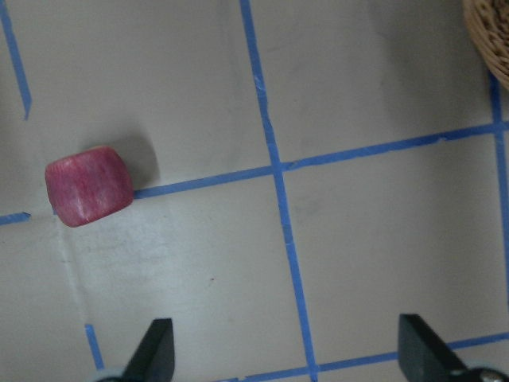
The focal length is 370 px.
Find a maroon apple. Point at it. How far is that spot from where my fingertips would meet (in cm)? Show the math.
Where the fingertips would meet: pixel (283, 325), depth ≈ 16.0 cm
Maroon apple: pixel (89, 185), depth ≈ 33.8 cm
Ahead = object depth - fingertip depth = 33.8 - 16.0 = 17.8 cm
Right of the fingertips ≈ -16.4 cm
Down from the fingertips ≈ -6.5 cm
Distance = sqrt(ahead^2 + right^2 + down^2) = sqrt(17.8^2 + (-16.4)^2 + (-6.5)^2) = 25.1 cm
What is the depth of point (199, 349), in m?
0.429
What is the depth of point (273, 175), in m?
0.394
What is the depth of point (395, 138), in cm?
38.7
